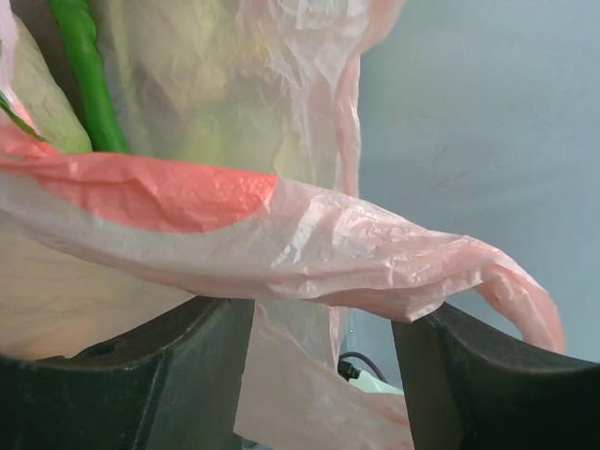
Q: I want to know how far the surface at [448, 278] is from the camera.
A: approx. 3.9 in
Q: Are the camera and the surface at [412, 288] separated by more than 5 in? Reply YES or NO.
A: NO
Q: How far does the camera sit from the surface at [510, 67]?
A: approx. 20.7 in
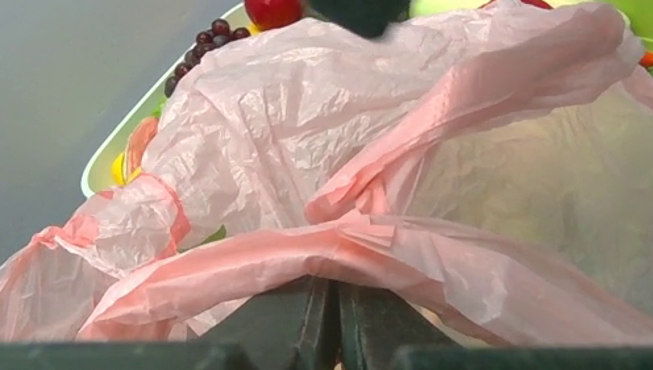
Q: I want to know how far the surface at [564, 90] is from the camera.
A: approx. 5.3 in
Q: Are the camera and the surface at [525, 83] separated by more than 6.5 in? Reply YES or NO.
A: NO
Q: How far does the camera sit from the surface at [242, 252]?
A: approx. 4.0 in
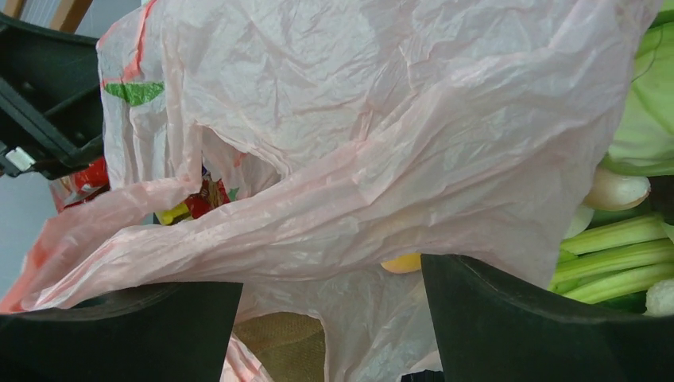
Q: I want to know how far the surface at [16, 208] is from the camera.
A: approx. 24.5 in
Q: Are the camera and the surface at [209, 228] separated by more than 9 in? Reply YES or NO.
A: NO
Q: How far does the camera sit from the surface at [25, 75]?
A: approx. 6.5 in
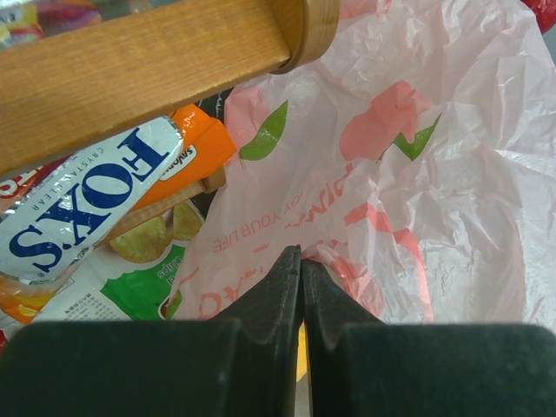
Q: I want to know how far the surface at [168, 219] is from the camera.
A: approx. 10.7 in
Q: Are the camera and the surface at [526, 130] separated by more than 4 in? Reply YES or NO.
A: YES
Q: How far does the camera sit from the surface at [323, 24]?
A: approx. 3.4 in
